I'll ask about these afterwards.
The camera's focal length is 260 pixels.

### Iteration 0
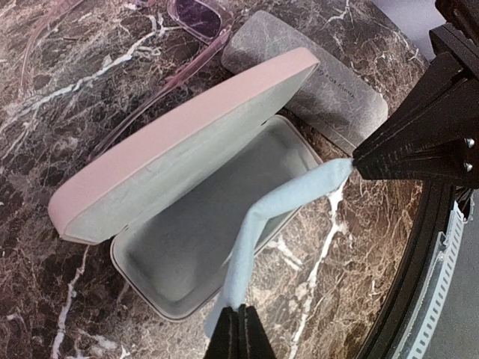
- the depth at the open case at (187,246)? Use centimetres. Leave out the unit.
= 16.4
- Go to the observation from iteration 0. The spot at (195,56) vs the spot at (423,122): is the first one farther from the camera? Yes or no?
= Yes.
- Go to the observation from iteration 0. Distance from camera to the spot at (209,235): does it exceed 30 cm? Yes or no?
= No.

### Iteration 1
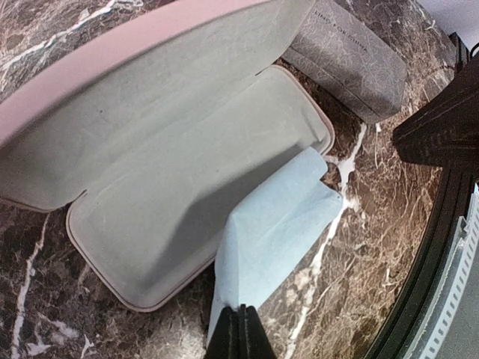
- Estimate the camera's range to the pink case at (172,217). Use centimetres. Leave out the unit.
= 13.6
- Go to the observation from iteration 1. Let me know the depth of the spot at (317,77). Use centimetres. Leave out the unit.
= 17.3
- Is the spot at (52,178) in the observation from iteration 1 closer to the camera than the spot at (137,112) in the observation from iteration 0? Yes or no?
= Yes.

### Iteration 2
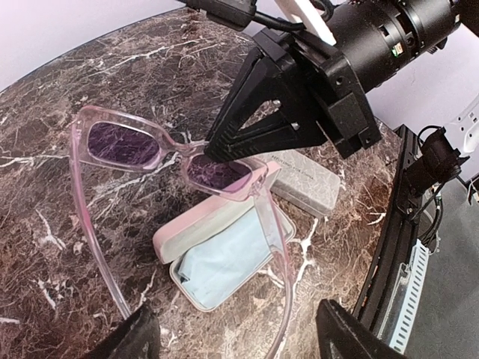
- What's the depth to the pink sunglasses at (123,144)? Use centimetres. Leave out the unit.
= 16.4
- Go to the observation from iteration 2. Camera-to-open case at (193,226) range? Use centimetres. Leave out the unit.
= 23.7
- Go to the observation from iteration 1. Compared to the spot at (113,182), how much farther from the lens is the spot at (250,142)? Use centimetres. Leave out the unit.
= 2.6
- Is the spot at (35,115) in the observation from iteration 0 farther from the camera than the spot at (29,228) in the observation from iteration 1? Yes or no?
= Yes.
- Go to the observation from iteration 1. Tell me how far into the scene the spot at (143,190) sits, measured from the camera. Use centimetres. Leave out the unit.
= 13.4
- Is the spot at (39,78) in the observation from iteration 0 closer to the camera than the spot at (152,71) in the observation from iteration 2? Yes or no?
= Yes.
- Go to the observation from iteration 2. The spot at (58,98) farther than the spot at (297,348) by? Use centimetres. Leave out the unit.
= 10.6
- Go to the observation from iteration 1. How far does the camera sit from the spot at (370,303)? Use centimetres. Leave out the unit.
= 16.3
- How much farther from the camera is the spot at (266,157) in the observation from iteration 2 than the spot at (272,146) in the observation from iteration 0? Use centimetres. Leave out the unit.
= 15.1
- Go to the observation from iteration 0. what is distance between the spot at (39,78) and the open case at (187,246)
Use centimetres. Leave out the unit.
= 18.3
